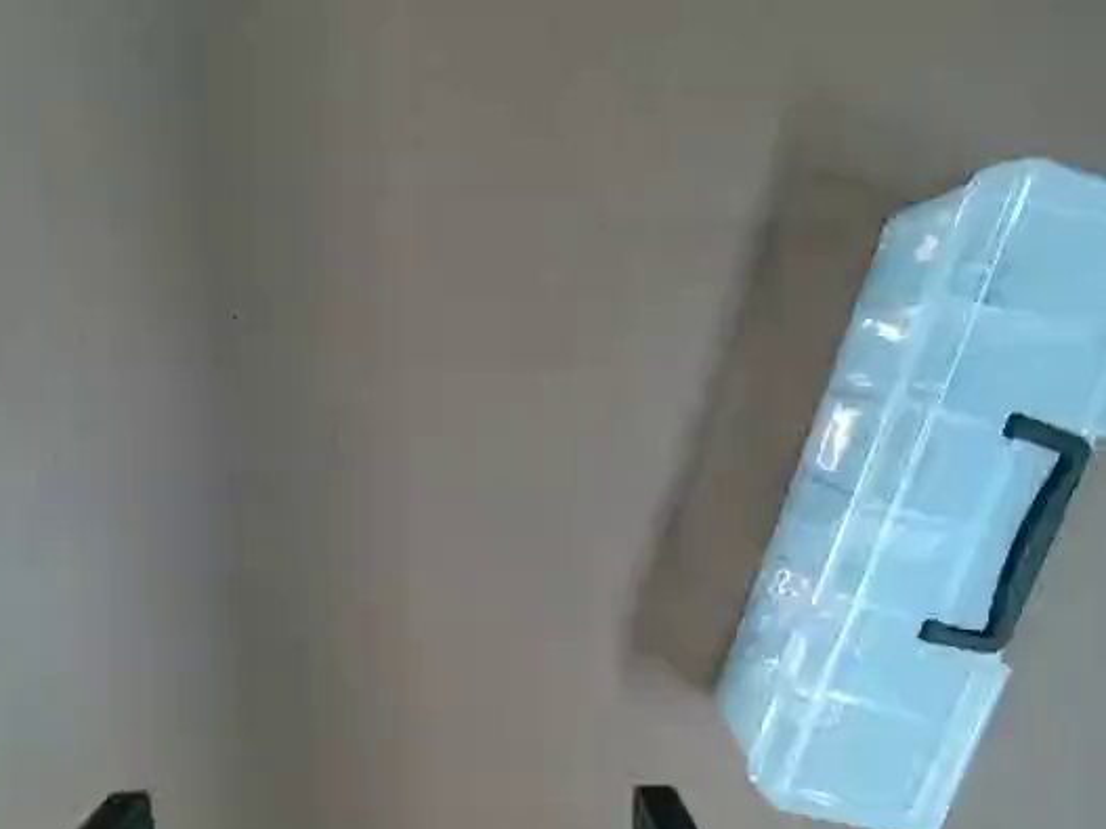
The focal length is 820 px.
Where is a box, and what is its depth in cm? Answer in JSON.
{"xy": [932, 494], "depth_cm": 46.0}
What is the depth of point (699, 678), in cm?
56.9
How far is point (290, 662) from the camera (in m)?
0.571
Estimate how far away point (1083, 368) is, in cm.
43.3
